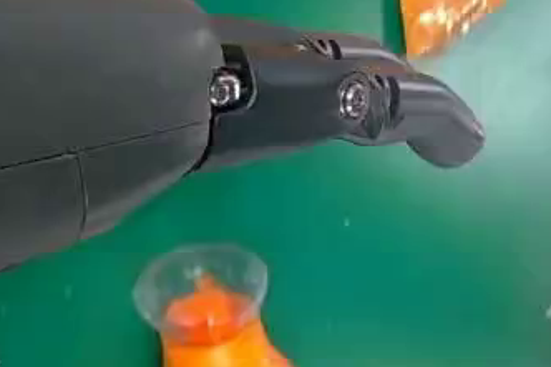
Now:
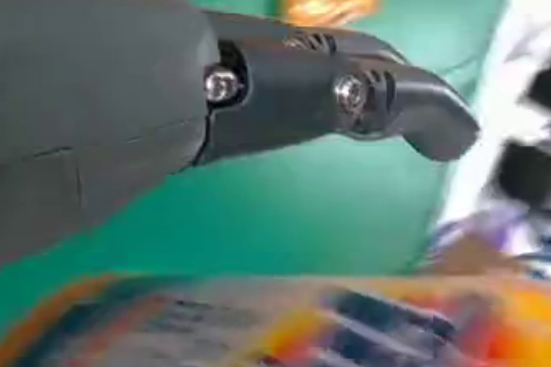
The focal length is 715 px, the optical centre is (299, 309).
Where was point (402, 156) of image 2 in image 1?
out of view
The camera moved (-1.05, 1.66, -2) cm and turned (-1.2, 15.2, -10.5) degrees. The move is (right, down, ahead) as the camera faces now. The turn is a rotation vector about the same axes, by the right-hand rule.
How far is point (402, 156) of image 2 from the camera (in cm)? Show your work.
Match in image 1: out of view, so can't triangulate
Estimated depth ≈ 71.7 cm
